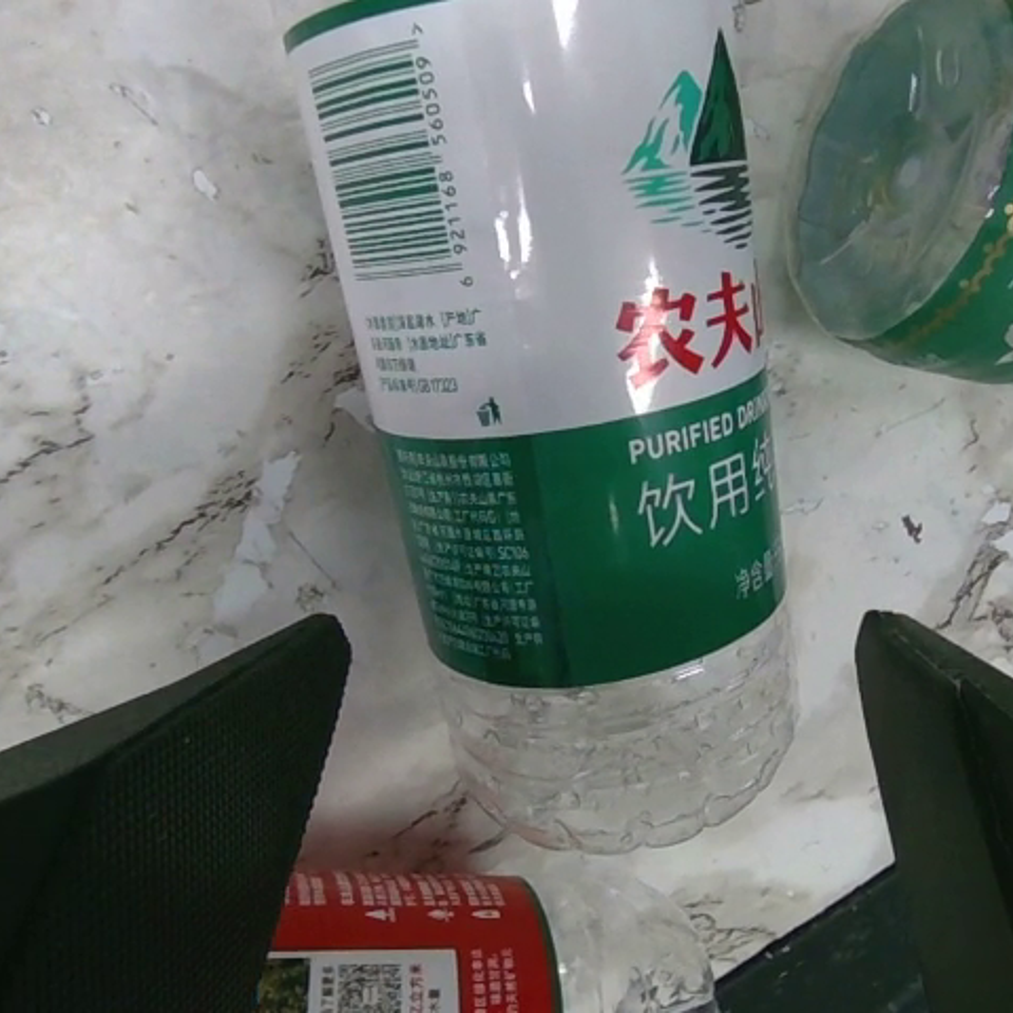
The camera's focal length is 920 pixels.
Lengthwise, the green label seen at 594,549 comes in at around 6 cm.
